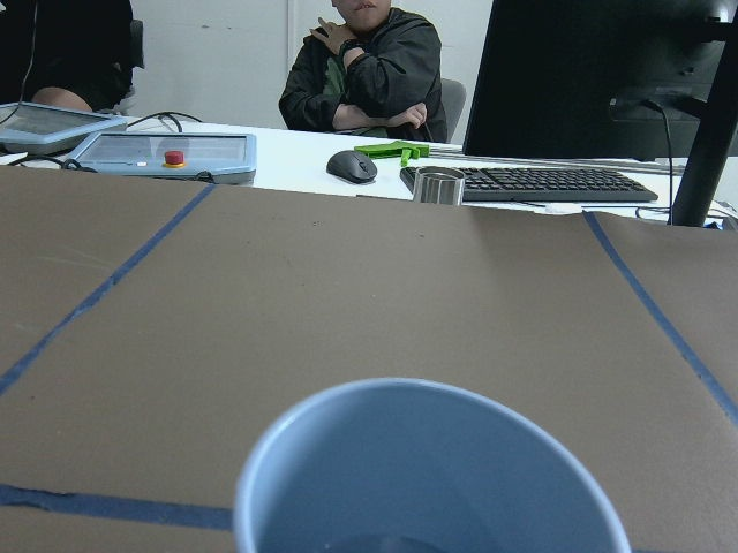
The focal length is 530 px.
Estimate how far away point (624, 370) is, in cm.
33.2
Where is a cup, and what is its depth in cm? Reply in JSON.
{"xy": [439, 184], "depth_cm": 59.9}
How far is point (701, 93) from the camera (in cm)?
65.4
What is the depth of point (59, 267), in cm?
39.5
